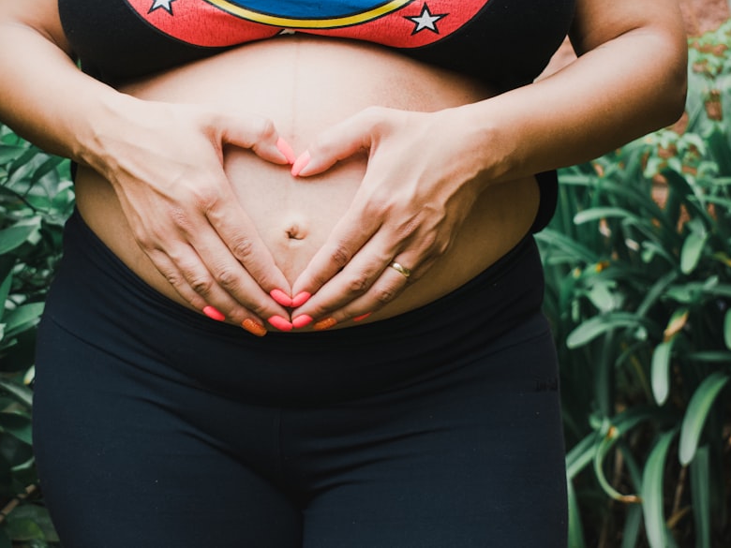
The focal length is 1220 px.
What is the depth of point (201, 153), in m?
0.876
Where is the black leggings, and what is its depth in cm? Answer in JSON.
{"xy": [297, 422], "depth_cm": 92.5}
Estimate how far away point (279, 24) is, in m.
0.936
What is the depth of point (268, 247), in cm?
91.2
